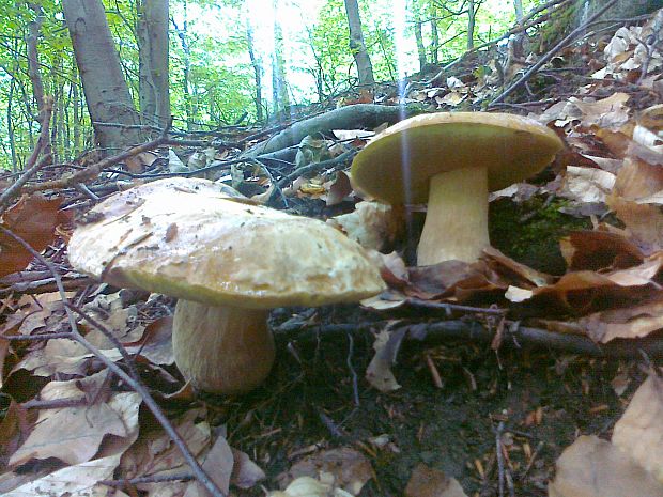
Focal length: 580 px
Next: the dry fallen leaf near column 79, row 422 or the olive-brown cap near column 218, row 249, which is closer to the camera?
olive-brown cap
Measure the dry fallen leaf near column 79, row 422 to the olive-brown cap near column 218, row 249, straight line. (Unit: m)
0.126
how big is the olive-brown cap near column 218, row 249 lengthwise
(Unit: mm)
124
